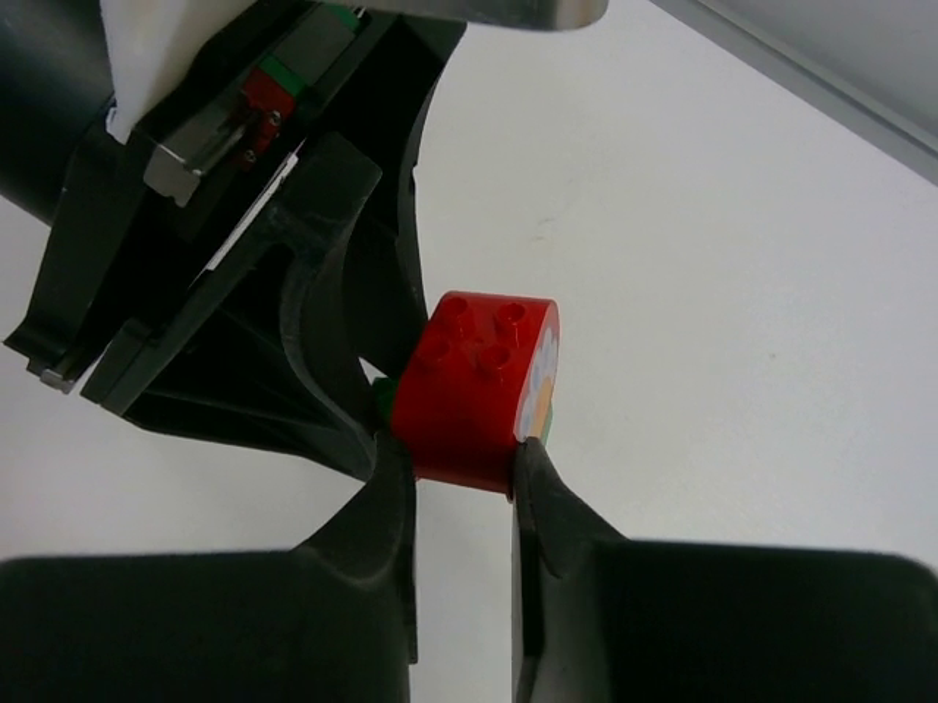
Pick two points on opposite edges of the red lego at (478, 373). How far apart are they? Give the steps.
True size ≈ 5.2 cm
Endpoints: (456, 483), (495, 296)
Apparent size = √((495 − 456)² + (483 − 296)²) = 191 px
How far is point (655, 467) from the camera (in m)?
0.36
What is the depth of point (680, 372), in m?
0.38
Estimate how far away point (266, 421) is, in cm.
15.8
